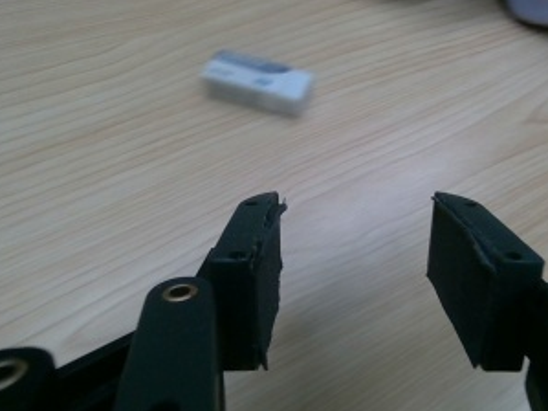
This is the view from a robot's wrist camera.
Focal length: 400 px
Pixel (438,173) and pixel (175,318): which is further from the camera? The farther one is pixel (438,173).
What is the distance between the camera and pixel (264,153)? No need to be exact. 6 inches.
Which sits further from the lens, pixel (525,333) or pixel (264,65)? I think pixel (264,65).
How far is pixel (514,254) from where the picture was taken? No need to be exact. Around 3 inches.
